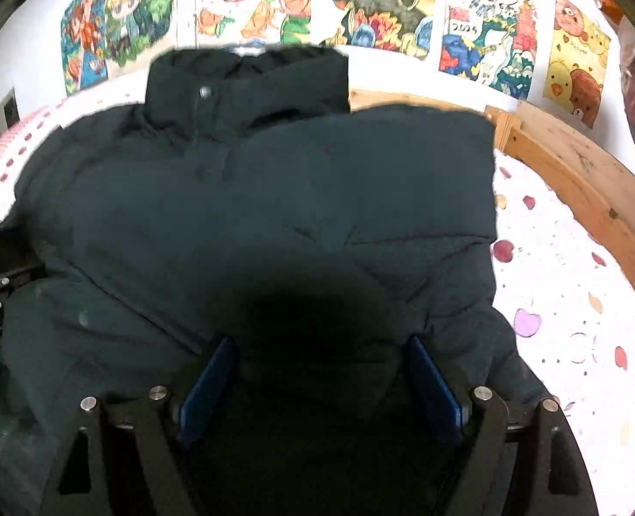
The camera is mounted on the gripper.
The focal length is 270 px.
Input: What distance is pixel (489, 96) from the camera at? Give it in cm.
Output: 43.9cm
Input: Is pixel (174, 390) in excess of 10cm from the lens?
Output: no
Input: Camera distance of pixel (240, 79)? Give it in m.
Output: 0.211m
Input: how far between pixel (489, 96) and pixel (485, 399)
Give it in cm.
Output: 66.2cm
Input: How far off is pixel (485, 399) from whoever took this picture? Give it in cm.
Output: 5.9cm
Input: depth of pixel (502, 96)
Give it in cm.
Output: 42.9cm
